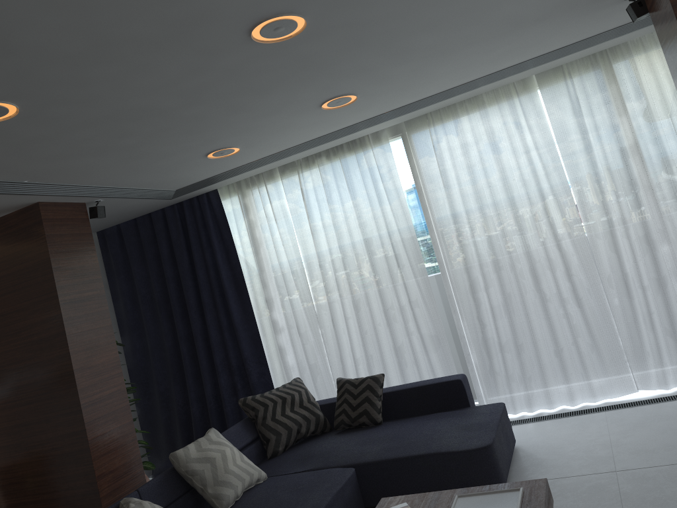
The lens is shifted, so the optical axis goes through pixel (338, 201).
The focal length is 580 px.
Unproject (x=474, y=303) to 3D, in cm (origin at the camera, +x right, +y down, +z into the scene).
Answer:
(110, 83, 475)

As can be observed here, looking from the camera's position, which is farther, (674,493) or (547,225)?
(547,225)

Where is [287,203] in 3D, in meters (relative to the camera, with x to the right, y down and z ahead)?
(-0.48, 0.01, 5.50)

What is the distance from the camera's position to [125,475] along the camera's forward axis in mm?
4333

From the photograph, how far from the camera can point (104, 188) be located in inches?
176

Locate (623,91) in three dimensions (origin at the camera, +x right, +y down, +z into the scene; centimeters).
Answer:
(216, -84, 443)

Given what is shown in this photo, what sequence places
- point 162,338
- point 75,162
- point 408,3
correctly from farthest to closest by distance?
point 162,338
point 75,162
point 408,3

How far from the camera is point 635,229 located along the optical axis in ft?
14.4

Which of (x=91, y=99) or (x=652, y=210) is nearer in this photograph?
(x=91, y=99)

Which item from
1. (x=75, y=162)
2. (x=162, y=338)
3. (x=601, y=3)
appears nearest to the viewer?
(x=601, y=3)

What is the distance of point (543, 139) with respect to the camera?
461cm

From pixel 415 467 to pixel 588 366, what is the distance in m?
1.79

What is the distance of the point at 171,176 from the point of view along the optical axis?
469 cm

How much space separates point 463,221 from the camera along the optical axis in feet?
16.0

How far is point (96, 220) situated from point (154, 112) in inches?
112

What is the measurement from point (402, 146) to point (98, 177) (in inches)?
99.2

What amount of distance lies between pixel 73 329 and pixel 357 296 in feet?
7.55

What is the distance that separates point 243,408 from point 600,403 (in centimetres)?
270

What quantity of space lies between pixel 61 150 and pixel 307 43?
1.62m

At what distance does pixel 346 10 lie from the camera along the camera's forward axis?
101 inches

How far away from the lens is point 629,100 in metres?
4.43

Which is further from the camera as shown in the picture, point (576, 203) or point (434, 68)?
point (576, 203)

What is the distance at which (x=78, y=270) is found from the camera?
14.7 feet
